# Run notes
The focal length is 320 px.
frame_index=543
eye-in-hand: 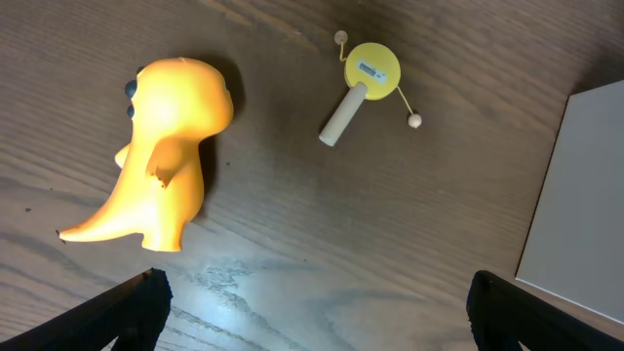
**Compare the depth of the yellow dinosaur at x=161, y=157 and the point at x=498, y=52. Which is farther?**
That would be the point at x=498, y=52.

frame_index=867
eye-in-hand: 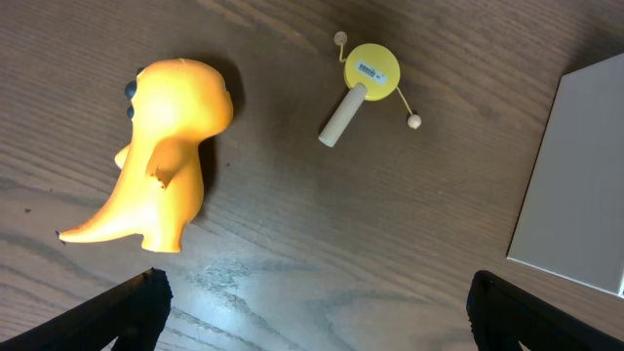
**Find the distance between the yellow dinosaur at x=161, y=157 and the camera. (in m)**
0.198 meters or so.

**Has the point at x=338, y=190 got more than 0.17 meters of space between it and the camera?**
Yes

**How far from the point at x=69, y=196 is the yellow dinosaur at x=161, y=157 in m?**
Best guess: 0.127 meters.

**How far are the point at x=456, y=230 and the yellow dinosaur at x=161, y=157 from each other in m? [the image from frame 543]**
Close to 0.253 meters.

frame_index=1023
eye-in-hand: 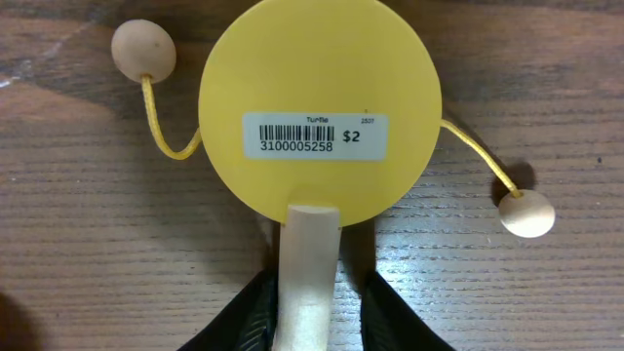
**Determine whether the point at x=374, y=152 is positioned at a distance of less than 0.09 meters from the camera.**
Yes

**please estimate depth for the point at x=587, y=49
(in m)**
0.069 meters, roughly.

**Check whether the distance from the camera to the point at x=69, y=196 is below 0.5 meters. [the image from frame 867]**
Yes

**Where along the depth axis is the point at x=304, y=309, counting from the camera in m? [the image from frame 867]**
I'd estimate 0.277 meters.

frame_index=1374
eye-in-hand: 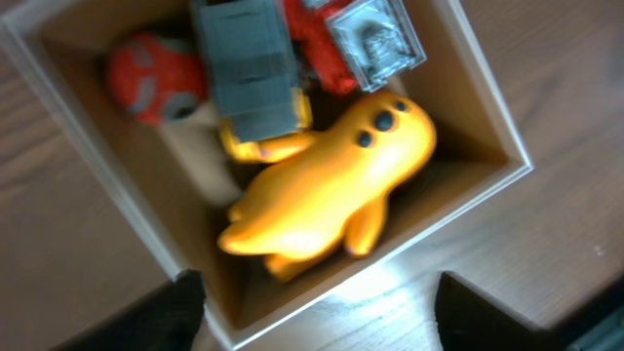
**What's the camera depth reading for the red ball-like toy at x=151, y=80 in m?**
Roughly 0.178 meters.

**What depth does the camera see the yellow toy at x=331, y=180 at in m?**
0.176 meters.

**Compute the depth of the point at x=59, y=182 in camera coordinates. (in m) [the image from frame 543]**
Approximately 0.259 meters.

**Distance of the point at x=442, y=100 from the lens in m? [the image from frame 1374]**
About 0.198 meters.

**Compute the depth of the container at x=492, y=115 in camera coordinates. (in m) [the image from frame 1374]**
Looks like 0.163 meters.

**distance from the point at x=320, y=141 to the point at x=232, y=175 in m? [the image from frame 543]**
Roughly 0.081 meters in a straight line.

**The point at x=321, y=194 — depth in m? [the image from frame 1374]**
I'd say 0.175 meters.

